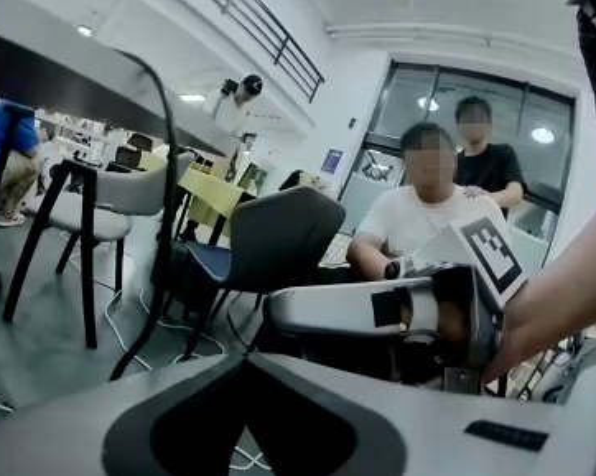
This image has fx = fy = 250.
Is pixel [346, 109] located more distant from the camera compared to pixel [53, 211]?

Yes.

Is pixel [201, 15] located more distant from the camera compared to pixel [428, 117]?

No.

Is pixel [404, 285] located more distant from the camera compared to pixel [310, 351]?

No.

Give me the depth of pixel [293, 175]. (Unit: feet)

14

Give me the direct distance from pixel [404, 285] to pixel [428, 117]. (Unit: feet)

16

